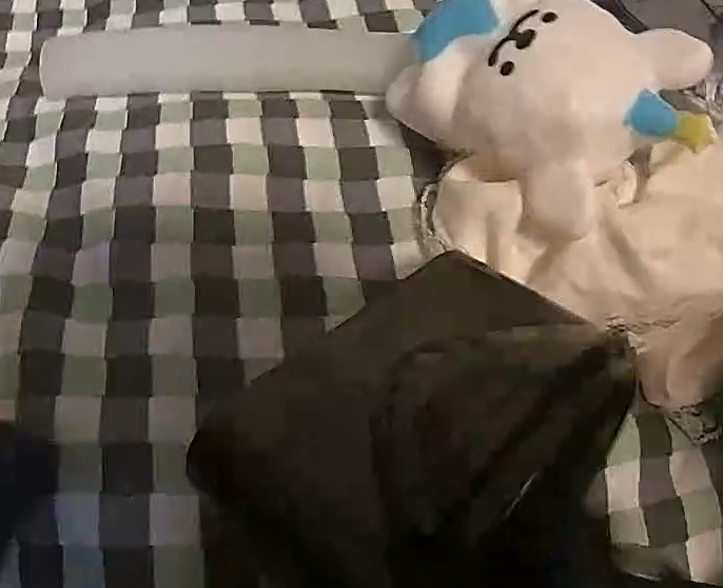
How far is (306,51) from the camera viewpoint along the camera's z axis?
0.186 meters

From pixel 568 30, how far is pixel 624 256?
0.048m

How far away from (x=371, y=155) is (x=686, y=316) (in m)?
0.089

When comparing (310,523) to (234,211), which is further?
(234,211)

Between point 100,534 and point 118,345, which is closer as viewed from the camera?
point 100,534

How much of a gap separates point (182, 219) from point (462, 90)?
0.072m

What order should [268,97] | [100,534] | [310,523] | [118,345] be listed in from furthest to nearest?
[268,97]
[118,345]
[100,534]
[310,523]

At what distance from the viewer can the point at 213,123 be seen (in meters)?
0.168

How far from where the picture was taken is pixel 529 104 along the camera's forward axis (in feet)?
0.416

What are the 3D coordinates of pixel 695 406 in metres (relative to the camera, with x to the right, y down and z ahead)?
(0.078, 0.026, 0.136)

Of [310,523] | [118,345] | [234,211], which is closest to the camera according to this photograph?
[310,523]

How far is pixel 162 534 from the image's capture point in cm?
11.1

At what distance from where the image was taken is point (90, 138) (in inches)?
6.36

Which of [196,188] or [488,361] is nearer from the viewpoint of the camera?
[488,361]

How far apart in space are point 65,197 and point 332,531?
0.363 ft

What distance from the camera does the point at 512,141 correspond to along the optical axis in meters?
0.133

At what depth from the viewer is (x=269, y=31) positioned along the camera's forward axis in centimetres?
18.9

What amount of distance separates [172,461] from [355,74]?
0.122 meters

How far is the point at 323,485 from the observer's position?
9.1 cm

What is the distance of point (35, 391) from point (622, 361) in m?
0.113

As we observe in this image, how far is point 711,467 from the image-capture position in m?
0.131

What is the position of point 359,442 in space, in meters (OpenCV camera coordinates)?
(0.000, 0.022, 0.093)

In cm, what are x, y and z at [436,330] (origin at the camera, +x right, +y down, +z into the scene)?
(1.3, 0.6, 11.0)
